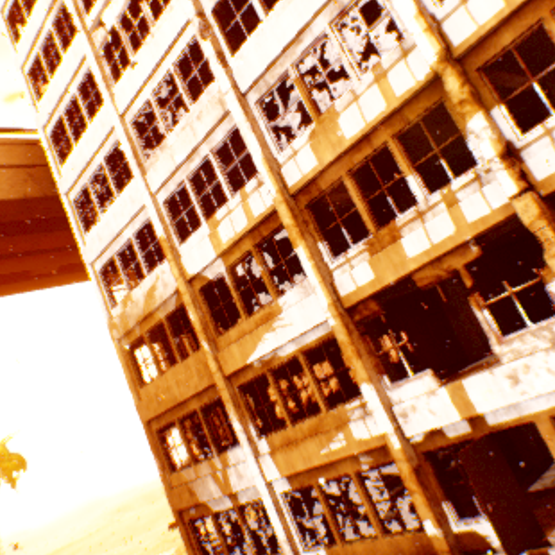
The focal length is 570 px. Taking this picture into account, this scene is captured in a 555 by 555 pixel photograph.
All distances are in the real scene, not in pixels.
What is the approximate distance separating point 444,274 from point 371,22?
277 inches

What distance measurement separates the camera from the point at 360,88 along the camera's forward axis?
12.0 meters

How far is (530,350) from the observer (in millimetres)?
10487

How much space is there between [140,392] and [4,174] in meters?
11.3

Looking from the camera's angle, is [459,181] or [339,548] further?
[339,548]

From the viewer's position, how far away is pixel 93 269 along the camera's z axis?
21171 mm

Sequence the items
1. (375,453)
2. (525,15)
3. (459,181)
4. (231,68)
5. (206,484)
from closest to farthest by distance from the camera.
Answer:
(525,15) < (459,181) < (375,453) < (231,68) < (206,484)

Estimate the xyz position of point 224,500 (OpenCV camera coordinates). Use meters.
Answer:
(-1.58, 6.56, 17.78)

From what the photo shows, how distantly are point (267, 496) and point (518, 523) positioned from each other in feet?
23.0

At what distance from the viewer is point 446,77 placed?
10.3m

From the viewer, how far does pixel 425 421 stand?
1219 centimetres

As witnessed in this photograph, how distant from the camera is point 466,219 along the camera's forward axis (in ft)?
35.2

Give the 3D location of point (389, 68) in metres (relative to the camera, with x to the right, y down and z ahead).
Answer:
(2.29, -4.31, 11.40)

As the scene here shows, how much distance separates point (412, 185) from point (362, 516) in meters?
11.4

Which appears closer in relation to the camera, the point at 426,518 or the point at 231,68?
the point at 426,518

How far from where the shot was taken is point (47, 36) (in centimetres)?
2122

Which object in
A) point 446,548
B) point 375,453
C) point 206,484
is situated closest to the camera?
point 446,548

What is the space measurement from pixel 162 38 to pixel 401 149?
28.3 ft

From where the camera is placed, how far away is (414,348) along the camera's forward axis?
18.5 m

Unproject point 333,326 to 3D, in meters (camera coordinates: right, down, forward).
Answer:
(1.28, 1.06, 13.24)

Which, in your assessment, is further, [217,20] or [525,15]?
[217,20]

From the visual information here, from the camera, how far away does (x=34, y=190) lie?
968 inches

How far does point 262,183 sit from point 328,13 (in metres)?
4.38
